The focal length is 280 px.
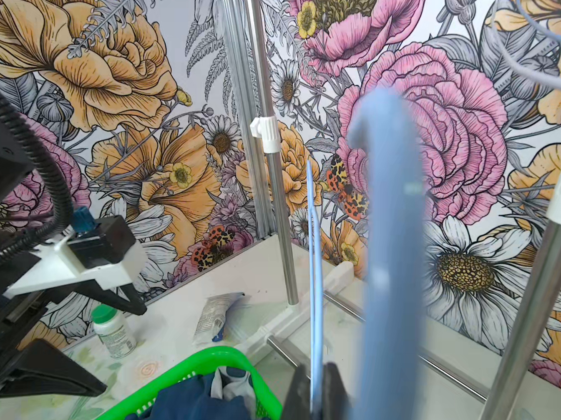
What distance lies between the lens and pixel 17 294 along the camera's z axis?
240 mm

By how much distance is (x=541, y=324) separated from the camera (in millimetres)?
220

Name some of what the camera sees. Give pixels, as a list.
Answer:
- thin light-blue wire hanger (389,257)

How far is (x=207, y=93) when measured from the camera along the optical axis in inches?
30.17

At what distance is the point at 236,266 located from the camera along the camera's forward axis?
2.701ft

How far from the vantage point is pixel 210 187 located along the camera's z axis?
33.02 inches

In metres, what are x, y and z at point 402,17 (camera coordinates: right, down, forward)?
(0.199, -0.289, 0.436)

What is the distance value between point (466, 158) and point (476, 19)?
0.182 m

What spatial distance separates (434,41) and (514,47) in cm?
10.9

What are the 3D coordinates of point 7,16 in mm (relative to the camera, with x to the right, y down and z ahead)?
(-449, -302, 537)

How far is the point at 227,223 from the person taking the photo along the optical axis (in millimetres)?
904

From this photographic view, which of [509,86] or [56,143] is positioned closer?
[509,86]

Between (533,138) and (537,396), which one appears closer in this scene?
(533,138)

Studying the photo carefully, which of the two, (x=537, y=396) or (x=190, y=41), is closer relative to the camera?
(x=537, y=396)

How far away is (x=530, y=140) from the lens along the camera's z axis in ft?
1.149

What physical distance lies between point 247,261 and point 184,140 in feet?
1.144

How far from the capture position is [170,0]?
66.4cm

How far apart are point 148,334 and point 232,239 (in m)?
0.353
